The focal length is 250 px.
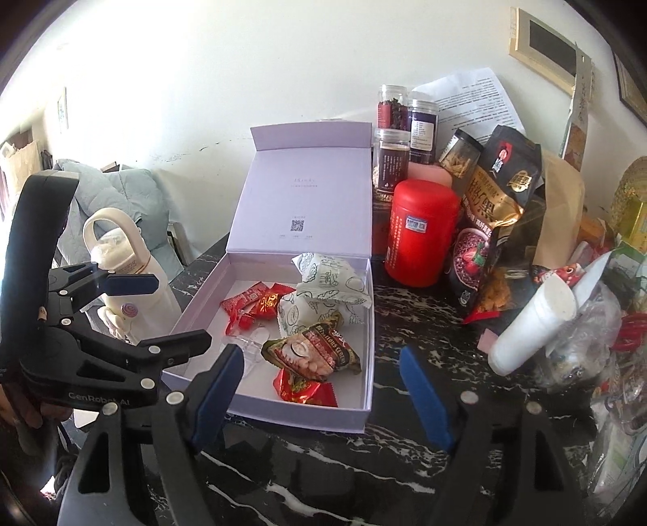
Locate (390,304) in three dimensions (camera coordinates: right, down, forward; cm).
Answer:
(10.4, 3.6, 36.1)

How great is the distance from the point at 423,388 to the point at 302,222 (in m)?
0.322

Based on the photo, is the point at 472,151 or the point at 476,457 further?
the point at 472,151

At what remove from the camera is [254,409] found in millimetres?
210

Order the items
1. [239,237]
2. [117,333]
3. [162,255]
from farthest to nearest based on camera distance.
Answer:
[162,255], [239,237], [117,333]

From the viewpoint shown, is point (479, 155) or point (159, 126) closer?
point (479, 155)

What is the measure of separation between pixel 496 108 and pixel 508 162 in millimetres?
201

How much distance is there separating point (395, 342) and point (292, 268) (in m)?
0.186

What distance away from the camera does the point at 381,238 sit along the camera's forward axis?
41.6 cm

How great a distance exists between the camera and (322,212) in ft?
1.225

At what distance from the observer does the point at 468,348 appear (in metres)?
0.285

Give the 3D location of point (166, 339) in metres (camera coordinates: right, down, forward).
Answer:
(-0.091, 0.035, 0.123)

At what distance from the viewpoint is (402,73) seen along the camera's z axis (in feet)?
1.168

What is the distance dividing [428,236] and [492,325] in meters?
0.160

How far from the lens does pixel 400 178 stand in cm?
35.8

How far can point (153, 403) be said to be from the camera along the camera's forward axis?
0.086 meters

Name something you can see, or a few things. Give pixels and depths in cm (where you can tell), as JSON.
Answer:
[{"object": "lilac box", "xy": [366, 344]}, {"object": "counter", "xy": [425, 319], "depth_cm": 33.3}, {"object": "green-and-brown snack packet", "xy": [311, 356], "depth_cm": 23.3}]

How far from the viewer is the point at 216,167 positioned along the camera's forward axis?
2.133 ft
